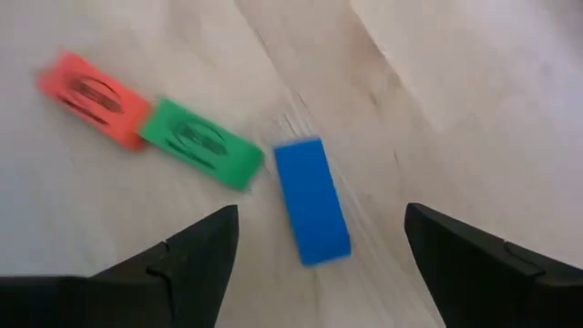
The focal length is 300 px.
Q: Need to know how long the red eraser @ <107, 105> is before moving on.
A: approximately 4.5 centimetres
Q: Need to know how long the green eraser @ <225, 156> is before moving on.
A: approximately 4.9 centimetres
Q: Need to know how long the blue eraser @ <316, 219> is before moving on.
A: approximately 4.9 centimetres
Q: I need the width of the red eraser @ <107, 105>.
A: approximately 2.0 centimetres
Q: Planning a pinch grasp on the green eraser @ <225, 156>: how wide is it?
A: approximately 2.0 centimetres
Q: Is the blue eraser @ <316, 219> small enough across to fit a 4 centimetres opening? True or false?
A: true
